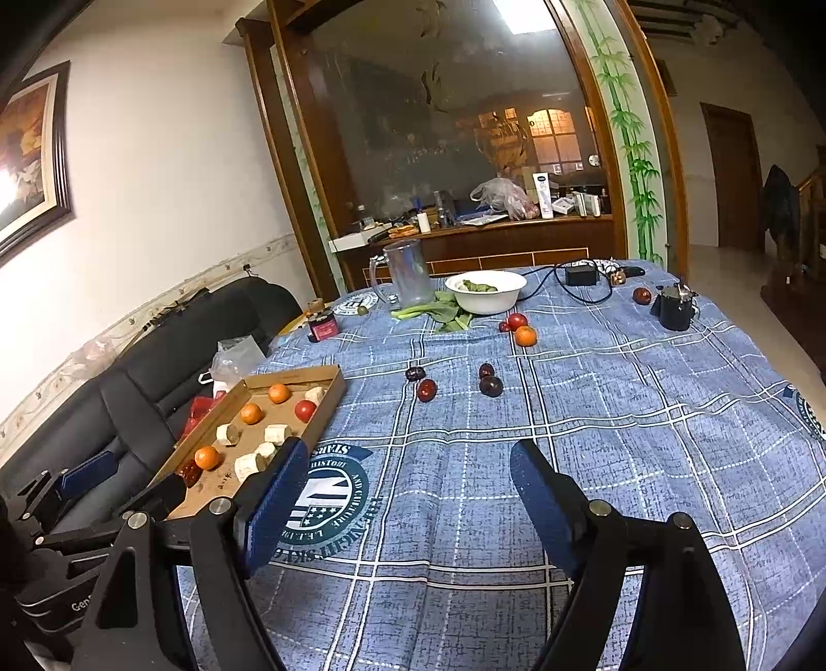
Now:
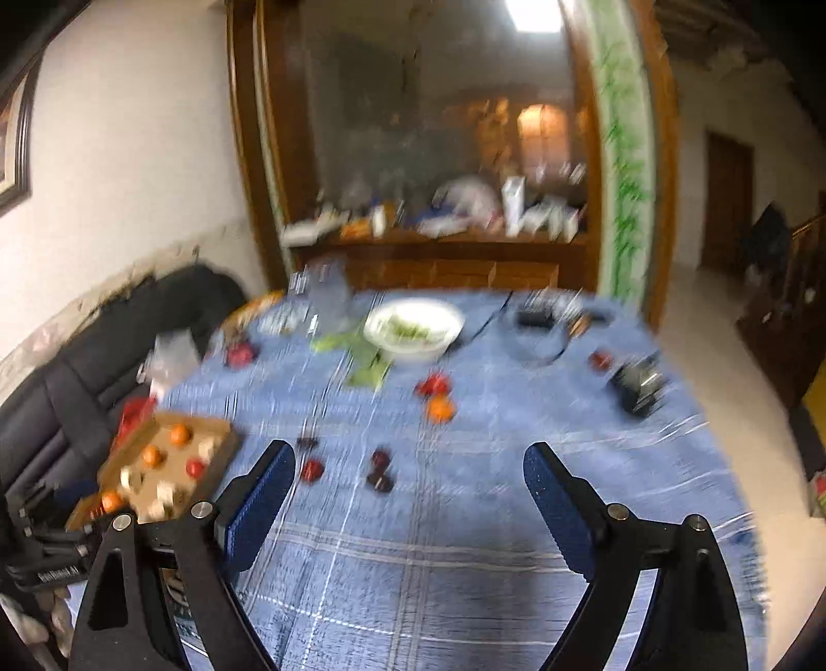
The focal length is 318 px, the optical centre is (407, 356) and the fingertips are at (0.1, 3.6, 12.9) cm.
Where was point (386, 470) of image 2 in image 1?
[493, 379]
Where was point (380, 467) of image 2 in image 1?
[488, 378]
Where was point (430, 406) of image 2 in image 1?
[515, 335]
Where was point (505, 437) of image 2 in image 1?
[583, 346]
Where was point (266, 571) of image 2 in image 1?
[400, 472]
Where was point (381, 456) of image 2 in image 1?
[487, 369]
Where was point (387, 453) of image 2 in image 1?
[491, 368]
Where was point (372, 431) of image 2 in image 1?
[472, 358]
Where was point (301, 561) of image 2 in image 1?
[436, 455]
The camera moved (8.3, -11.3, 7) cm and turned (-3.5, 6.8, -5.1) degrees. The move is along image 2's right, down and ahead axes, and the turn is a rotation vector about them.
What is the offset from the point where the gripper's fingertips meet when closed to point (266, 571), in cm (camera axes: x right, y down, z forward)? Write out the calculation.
In image 1: (400, 472)
Lens distortion: too large to triangulate
Depth by eye ≈ 23.0 cm
Right of the camera ≈ -13.5 cm
Down from the camera ≈ 20.6 cm
Offset = (right, down, depth) - fingertips = (-13.5, 20.6, 23.0) - (0.1, 3.6, 12.9) = (-13.6, 17.0, 10.1) cm
Would closing now pinch that exact spot? no
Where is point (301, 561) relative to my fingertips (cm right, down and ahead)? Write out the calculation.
In image 1: (436, 455)
Lens distortion: too large to triangulate
Depth by eye ≈ 24.2 cm
Right of the camera ≈ -10.0 cm
Down from the camera ≈ 19.4 cm
Offset = (right, down, depth) - fingertips = (-10.0, 19.4, 24.2) - (0.1, 3.6, 12.9) = (-10.1, 15.8, 11.3) cm
Would closing now pinch that exact spot? no
